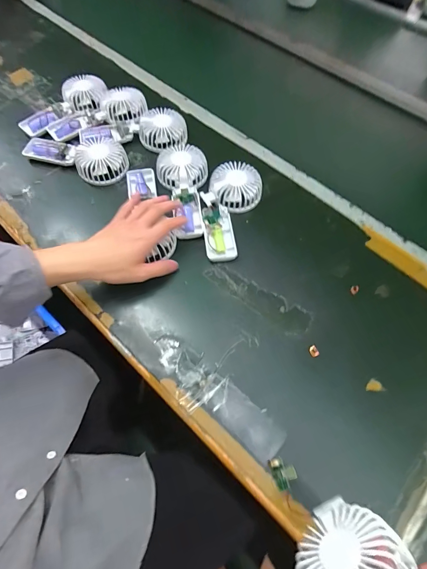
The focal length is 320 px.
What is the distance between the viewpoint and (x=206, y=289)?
1.539 ft

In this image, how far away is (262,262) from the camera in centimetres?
48.5

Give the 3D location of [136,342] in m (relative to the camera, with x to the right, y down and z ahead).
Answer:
(-0.105, 0.078, 0.429)

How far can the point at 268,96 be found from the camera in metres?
0.87

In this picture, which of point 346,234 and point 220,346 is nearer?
point 220,346

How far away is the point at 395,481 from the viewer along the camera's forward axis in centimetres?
36.0

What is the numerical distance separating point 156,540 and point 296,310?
17.47 inches

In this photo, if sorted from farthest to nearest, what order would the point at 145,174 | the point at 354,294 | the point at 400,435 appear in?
the point at 145,174 → the point at 354,294 → the point at 400,435

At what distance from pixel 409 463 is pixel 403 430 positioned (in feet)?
0.12

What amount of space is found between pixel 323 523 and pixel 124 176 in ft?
1.78

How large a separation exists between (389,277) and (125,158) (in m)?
0.48

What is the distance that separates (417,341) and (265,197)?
316mm

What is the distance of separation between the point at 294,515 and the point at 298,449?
64mm

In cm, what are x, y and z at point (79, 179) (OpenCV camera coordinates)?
(-23.1, -18.1, 54.7)

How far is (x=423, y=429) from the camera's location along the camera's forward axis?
38.6cm

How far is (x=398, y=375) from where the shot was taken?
415 millimetres

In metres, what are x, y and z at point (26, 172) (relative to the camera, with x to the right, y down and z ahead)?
(-0.330, -0.198, 0.557)

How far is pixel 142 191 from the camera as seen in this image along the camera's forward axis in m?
0.52

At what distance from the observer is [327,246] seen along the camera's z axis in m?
0.50

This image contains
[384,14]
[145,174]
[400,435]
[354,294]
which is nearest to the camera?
[400,435]

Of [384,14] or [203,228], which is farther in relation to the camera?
[384,14]

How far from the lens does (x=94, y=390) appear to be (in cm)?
54.7

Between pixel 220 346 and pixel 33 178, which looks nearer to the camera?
pixel 220 346
